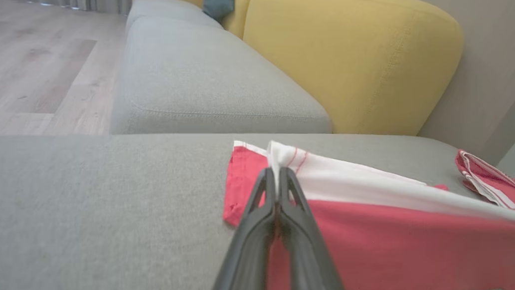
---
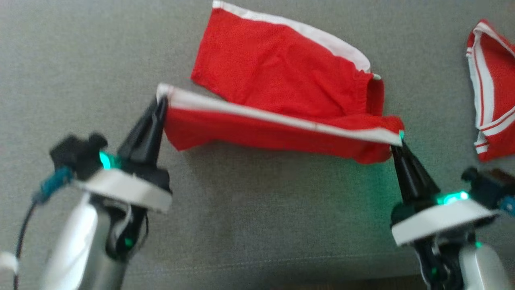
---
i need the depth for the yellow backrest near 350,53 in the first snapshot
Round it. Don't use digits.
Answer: seventy centimetres
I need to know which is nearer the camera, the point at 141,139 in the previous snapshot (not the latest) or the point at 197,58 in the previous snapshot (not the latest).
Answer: the point at 141,139 in the previous snapshot (not the latest)
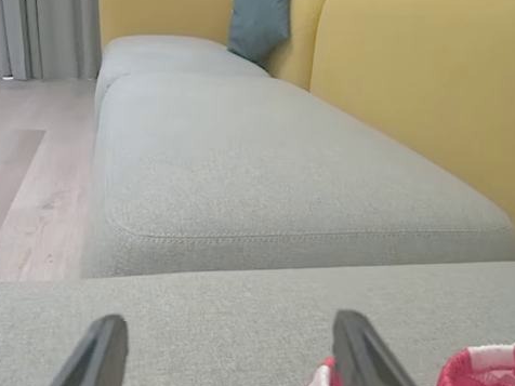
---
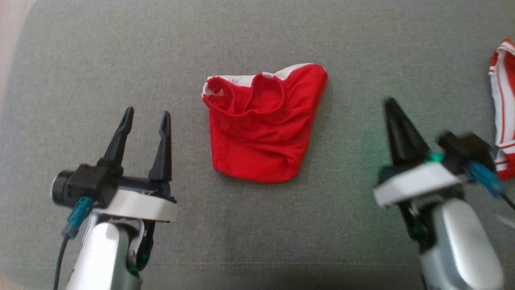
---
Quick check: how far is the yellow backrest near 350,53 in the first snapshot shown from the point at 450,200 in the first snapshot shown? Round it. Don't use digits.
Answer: sixty-eight centimetres
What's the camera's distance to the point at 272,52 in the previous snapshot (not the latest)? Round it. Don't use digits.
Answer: one hundred ninety-five centimetres
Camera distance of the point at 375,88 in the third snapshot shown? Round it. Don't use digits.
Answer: one hundred twenty-four centimetres
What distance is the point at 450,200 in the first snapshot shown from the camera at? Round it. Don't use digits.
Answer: twelve centimetres
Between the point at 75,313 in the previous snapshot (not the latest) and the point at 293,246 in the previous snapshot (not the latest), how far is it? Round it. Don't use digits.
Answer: thirty-one centimetres
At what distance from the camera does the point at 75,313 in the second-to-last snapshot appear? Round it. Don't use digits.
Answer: thirty-six centimetres
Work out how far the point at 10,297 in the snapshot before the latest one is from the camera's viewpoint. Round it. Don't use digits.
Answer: thirty-eight centimetres
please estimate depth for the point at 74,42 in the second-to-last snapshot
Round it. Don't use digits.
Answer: three hundred fifty-two centimetres
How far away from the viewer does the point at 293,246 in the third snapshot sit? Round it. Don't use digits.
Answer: sixty-one centimetres
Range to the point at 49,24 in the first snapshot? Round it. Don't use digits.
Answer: two hundred eight centimetres
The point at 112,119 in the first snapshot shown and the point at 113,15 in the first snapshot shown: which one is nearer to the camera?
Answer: the point at 112,119 in the first snapshot shown
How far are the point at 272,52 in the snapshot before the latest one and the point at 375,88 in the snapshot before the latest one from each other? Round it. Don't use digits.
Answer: seventy-eight centimetres
